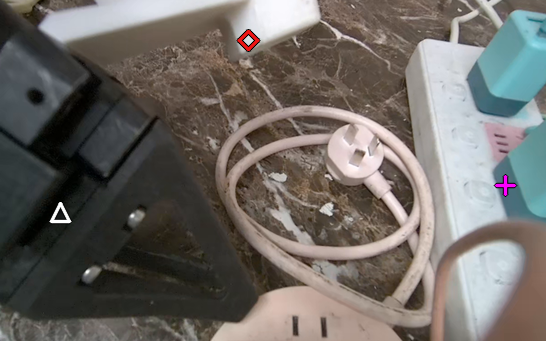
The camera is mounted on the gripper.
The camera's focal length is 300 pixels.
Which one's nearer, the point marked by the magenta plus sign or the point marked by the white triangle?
the point marked by the white triangle
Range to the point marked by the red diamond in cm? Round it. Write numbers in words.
eleven centimetres
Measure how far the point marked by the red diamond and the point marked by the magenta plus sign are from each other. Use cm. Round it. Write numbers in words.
sixteen centimetres
